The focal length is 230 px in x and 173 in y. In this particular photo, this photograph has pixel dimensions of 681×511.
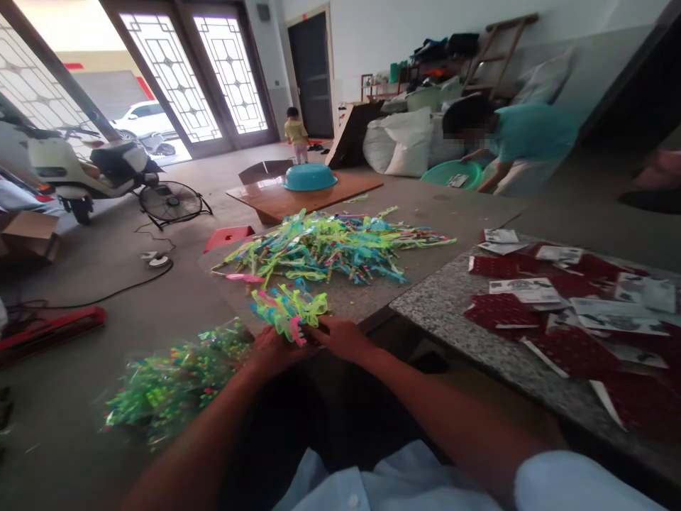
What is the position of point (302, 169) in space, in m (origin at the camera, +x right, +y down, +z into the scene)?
(-0.222, -0.644, 1.271)

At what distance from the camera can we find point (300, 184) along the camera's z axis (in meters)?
1.259

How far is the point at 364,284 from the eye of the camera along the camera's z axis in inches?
25.12

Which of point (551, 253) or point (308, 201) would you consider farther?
point (308, 201)

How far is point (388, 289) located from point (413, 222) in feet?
1.478

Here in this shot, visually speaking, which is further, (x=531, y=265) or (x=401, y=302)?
(x=531, y=265)

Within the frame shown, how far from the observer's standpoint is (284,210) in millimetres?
1078

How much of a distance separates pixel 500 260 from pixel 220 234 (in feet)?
4.246

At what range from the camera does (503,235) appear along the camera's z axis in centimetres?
79.0

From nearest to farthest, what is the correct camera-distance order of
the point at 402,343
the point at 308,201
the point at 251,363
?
the point at 251,363, the point at 402,343, the point at 308,201

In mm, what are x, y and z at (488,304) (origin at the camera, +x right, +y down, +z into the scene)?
(342, 152, 557)

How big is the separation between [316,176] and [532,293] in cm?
114.7

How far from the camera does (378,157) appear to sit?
108.58 inches

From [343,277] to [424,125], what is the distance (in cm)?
250.1

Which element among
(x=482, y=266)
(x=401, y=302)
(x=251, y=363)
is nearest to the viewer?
(x=251, y=363)

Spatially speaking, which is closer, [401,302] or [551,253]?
[401,302]

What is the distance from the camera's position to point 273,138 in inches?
204.00

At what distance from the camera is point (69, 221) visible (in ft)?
6.825

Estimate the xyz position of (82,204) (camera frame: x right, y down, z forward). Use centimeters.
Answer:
(-258.6, -68.7, 202.7)

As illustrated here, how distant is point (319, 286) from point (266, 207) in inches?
28.75

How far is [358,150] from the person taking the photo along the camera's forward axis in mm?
2917

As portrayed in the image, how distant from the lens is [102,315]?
108.7 centimetres

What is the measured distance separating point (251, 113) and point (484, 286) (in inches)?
234.96
